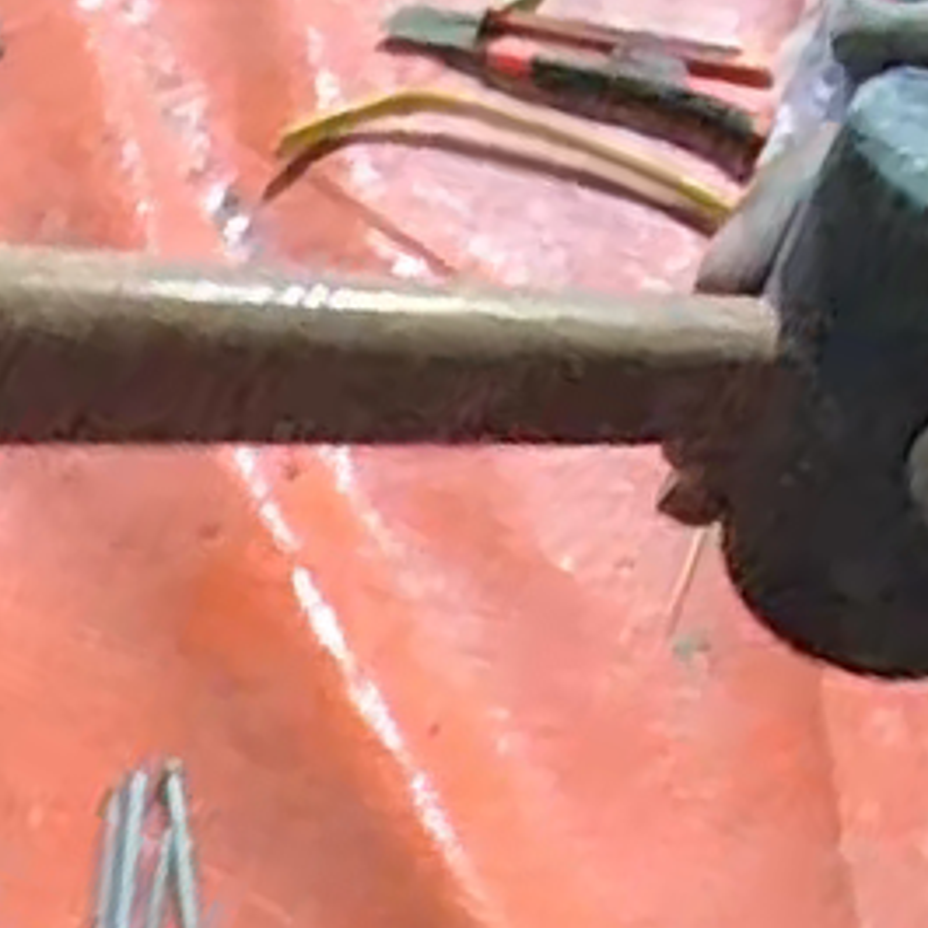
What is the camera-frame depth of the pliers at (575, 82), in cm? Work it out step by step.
Edges: (393, 12), (766, 135)
Actual span across the view ≈ 16.1 cm
Apparent span = √((766 − 393)² + (135 − 12)²) = 393 px
Focal length ≈ 2030 px
Depth = focal length × actual span ÷ apparent span = 2030 × 16.1 ÷ 393 = 83.2 cm
